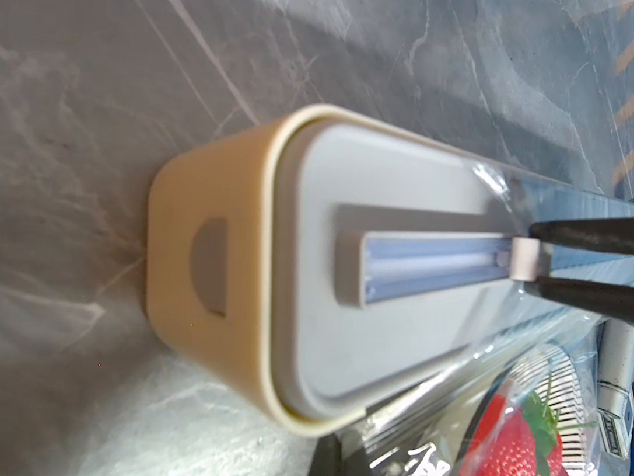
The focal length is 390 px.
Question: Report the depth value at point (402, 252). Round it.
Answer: approx. 3 in

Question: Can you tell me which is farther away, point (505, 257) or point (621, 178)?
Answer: point (621, 178)

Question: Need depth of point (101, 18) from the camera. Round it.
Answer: approx. 4 in

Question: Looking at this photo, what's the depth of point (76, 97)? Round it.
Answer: approx. 4 in

